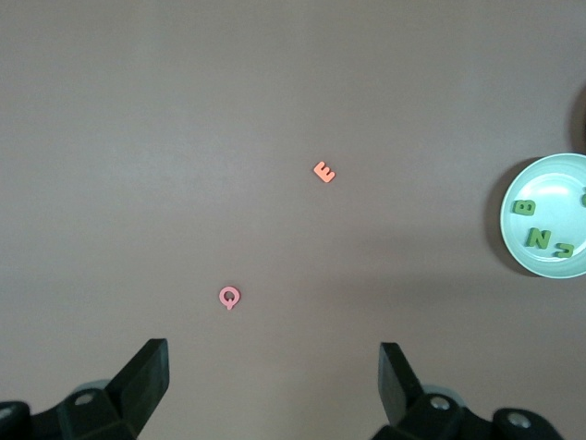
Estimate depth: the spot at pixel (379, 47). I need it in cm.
57.0
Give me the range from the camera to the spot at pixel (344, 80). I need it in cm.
57.4
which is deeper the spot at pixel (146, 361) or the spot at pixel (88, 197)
spot at pixel (88, 197)
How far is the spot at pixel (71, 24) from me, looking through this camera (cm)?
57.6
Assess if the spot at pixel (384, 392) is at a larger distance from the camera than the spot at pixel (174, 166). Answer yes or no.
No
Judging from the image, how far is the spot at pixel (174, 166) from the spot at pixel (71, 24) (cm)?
27.7
